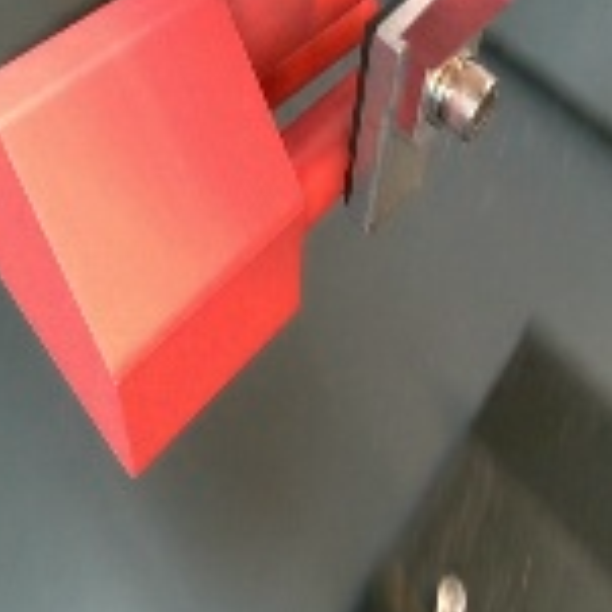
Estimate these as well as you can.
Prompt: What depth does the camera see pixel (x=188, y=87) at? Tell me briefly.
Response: 0.107 m.

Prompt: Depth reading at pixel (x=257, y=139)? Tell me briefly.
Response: 0.114 m or so.

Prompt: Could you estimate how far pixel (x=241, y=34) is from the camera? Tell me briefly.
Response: It's 0.121 m away.

